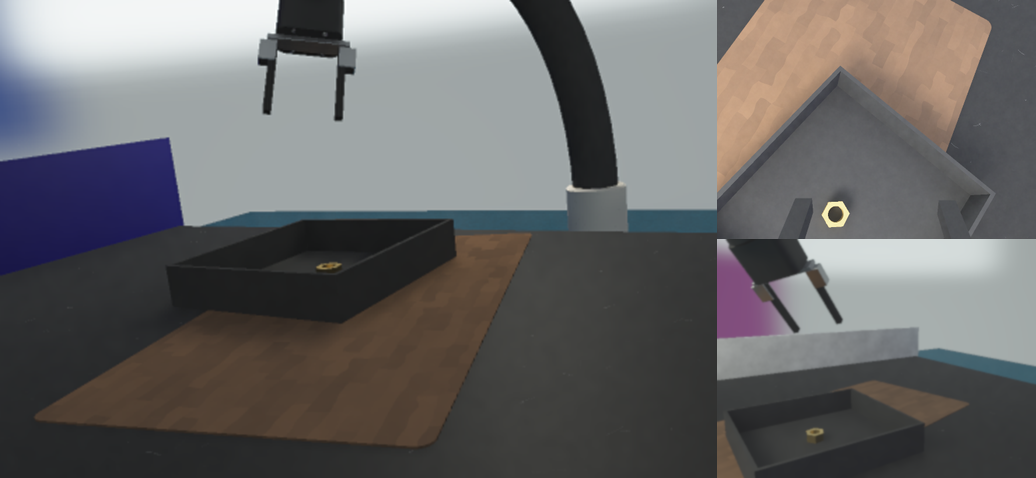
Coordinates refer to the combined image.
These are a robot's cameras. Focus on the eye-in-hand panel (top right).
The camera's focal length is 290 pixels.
For a straight-on approach to the nut, what lateral and vertical repositioning does the gripper need first in mm? No need to be exact.
Answer: 34 millimeters left; 111 millimeters down
how far from the tray are the gripper tips right now
I need it in mm. No need to be exact.
Answer: 186 millimeters
Is the gripper going to be short of the nut even after moving 180 millimeters in the direction it points?
Answer: No
